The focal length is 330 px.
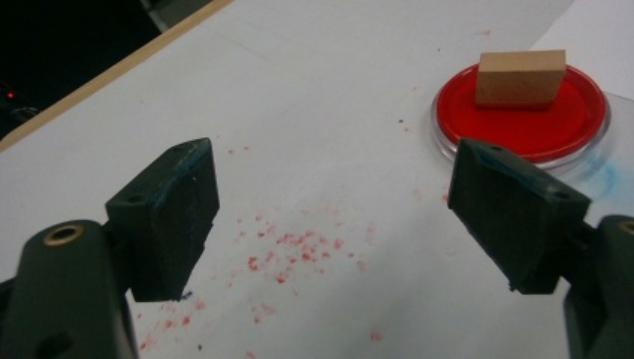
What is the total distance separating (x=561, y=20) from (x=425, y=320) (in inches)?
8.57

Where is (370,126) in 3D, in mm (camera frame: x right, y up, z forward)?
(34, 34, 208)

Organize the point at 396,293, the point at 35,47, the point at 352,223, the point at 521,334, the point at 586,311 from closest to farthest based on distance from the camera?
the point at 586,311 < the point at 521,334 < the point at 396,293 < the point at 352,223 < the point at 35,47

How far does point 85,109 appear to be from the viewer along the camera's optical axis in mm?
339

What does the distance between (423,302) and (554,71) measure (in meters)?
0.118

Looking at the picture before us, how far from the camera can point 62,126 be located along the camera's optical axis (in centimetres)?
33.3

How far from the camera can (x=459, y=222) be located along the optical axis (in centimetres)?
15.4

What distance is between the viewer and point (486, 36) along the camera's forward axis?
22.6 centimetres

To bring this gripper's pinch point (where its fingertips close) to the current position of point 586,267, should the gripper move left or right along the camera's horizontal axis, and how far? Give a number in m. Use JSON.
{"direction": "right", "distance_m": 0.052}

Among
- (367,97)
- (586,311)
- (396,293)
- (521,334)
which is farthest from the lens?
(367,97)

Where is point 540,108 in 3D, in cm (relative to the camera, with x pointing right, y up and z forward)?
(11.2, 3.6, 16.1)

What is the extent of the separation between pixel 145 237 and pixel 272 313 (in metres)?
0.099

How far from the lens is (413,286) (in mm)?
143

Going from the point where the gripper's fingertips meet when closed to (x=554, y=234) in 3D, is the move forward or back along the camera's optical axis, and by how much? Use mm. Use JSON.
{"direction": "back", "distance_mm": 36}

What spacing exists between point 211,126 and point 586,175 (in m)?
0.240

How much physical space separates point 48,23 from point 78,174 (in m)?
1.491

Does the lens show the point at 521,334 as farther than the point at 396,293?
No

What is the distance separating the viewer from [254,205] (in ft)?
0.647

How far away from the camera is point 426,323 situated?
0.133 meters

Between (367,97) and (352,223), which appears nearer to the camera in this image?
(352,223)

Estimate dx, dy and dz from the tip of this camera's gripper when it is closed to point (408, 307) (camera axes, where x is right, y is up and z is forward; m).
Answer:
(0.034, -0.059, 0.031)

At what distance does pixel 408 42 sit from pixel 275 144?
0.427 feet

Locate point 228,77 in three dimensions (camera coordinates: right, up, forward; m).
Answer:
(-0.082, 0.094, 0.296)

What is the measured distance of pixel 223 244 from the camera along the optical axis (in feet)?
0.612

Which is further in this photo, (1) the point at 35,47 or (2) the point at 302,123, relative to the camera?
(1) the point at 35,47

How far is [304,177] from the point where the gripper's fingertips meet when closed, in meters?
0.093

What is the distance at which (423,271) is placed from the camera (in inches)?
5.73
